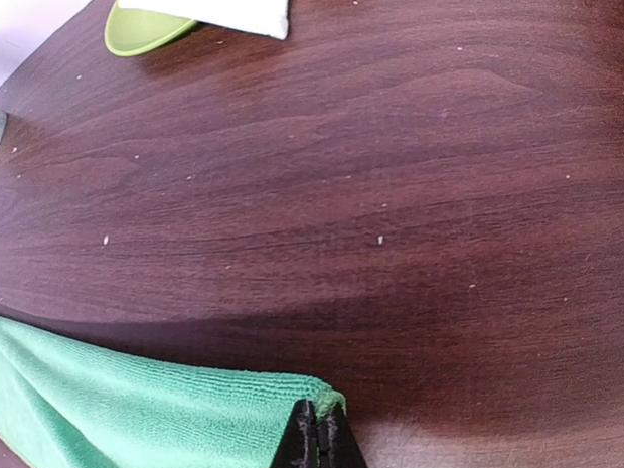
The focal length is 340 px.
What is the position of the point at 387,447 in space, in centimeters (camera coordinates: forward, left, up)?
(11.0, -2.9, -8.1)

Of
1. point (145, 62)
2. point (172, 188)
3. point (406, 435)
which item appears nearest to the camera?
point (406, 435)

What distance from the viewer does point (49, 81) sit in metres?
0.270

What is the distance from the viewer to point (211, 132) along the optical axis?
0.163m

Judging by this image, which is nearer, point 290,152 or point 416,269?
point 416,269

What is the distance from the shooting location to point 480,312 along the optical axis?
0.108 metres

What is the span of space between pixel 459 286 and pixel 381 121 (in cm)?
7.2

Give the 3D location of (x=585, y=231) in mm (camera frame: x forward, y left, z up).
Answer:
(98, -100, 1)

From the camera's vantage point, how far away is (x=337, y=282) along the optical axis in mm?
128

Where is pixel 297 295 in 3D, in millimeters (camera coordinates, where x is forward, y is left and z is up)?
(133, 6, -24)

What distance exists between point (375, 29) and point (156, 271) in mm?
161

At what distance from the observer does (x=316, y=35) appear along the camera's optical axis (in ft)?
0.497

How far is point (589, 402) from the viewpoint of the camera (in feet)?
0.282

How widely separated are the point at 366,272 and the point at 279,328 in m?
0.042

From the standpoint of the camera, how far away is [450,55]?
0.126 m

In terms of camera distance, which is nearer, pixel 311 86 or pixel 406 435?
pixel 406 435

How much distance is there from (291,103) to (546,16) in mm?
133

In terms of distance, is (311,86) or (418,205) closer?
(418,205)

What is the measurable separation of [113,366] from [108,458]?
73 mm

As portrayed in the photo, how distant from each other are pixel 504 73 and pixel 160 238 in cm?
17.9

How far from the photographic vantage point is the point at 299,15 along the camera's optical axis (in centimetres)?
15.8

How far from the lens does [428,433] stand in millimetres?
106

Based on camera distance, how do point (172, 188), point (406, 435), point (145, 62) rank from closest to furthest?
point (406, 435) → point (172, 188) → point (145, 62)
